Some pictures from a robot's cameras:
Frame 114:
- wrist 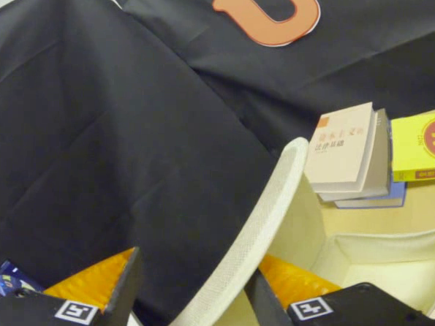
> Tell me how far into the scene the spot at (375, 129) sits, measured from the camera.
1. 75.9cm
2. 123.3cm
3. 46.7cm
3. 46.7cm
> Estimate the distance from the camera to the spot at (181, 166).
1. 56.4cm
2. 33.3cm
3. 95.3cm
3. 95.3cm
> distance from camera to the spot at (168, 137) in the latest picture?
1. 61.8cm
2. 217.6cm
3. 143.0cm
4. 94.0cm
4. 94.0cm
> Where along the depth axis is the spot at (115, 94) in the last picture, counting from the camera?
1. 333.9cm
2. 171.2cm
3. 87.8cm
3. 87.8cm
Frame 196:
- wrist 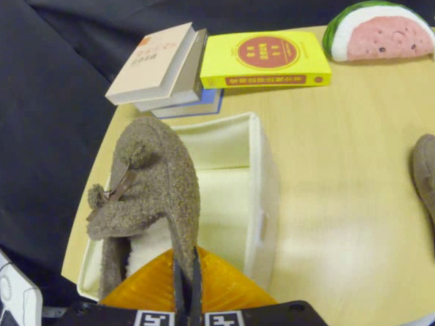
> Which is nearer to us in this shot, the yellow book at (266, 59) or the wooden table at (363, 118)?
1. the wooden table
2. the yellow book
1. the wooden table
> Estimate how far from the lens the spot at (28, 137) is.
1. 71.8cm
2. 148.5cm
1. 71.8cm
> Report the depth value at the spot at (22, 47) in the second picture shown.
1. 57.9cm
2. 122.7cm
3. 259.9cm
1. 57.9cm
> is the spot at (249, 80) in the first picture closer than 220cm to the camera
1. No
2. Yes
2. Yes
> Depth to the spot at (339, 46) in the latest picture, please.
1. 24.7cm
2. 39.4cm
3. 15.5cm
2. 39.4cm
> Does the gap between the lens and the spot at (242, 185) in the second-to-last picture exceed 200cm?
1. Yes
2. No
2. No
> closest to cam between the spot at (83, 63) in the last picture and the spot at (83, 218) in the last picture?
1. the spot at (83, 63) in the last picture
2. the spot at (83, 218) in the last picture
2. the spot at (83, 218) in the last picture
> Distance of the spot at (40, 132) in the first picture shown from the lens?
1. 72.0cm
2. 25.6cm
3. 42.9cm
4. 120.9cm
1. 72.0cm
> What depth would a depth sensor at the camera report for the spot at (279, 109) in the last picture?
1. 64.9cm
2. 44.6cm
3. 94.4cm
2. 44.6cm
